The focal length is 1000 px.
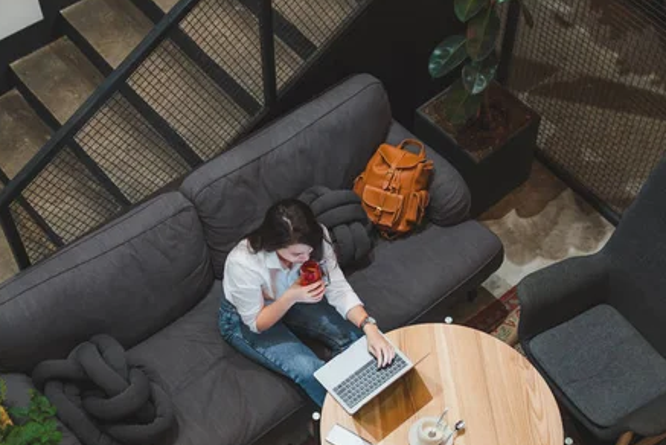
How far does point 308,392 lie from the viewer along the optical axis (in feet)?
12.7

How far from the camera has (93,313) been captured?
12.7ft

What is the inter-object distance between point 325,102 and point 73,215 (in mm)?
1188

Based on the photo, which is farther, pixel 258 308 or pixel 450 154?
pixel 450 154

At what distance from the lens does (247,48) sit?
4493mm

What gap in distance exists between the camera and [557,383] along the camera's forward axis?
3856mm

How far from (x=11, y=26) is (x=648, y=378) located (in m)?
3.50

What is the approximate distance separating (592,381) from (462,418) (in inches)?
24.2

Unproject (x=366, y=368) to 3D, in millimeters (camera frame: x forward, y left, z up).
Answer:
(3647, -123, -533)

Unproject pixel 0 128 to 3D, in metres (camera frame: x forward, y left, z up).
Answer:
(5.04, 1.67, 0.47)

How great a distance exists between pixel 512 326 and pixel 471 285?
379 mm

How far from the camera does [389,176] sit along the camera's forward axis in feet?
14.0

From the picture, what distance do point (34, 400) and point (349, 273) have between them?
145 cm

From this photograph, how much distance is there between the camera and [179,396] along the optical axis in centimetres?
392

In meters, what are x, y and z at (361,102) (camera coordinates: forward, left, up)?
(4.36, -0.13, 0.52)

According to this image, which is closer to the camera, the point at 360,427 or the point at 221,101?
the point at 360,427

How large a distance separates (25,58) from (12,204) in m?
1.45

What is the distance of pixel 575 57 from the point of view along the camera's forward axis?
544 centimetres

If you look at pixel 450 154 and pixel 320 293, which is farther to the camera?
pixel 450 154

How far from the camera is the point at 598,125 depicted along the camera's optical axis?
522 cm

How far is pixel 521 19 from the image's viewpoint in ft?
17.8
